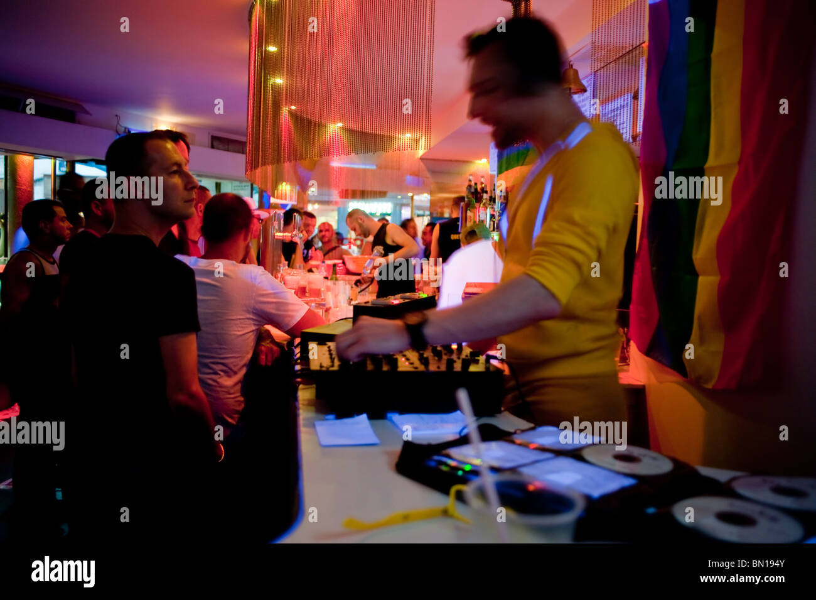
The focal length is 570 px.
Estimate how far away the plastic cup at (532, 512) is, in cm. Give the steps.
Opposite edges: (465, 499), (585, 505)
Actual size ≈ 16.6 cm
Size in the image = √((585 - 465)² + (505 - 499)²) = 120 px
Distance from the camera = focal length · actual size / size in the image = 570 · 16.6 / 120 = 78.8 cm
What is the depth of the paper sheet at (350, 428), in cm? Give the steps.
Opposite edges: (317, 437), (373, 429)
Actual size ≈ 12.0 cm
Size in the image = √((373 - 317)² + (437 - 429)²) = 57 px
Distance from the camera = focal length · actual size / size in the image = 570 · 12.0 / 57 = 120.0 cm
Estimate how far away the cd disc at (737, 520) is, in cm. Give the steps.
Opposite edges: (671, 510), (804, 532)
Actual size ≈ 17.5 cm
Size in the image = √((804 - 671)² + (532 - 510)²) = 135 px
Distance from the camera = focal length · actual size / size in the image = 570 · 17.5 / 135 = 73.9 cm
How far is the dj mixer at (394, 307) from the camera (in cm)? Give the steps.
Opposite edges: (352, 315), (436, 300)
Actual size ≈ 29.5 cm
Size in the image = √((436 - 352)² + (315 - 300)²) = 85 px
Distance from the camera = focal length · actual size / size in the image = 570 · 29.5 / 85 = 197.8 cm
